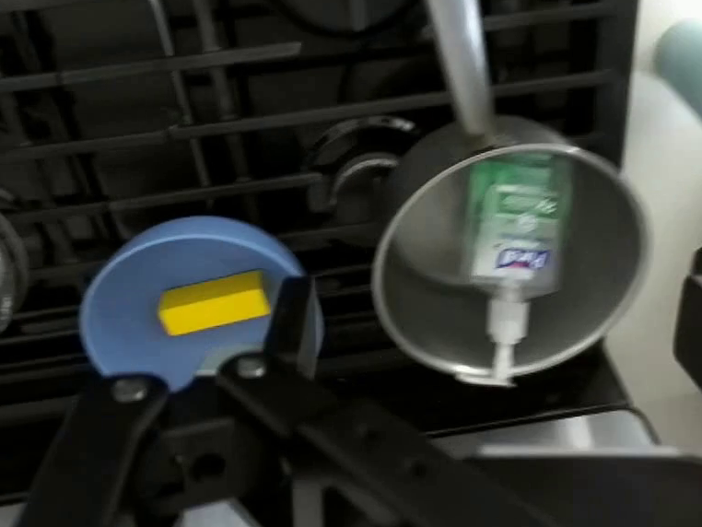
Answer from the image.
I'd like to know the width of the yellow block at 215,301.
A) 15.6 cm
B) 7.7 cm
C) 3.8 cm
C
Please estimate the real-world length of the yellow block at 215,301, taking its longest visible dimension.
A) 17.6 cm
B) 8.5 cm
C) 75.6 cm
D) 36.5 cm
B
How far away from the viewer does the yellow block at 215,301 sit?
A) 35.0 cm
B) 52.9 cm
B
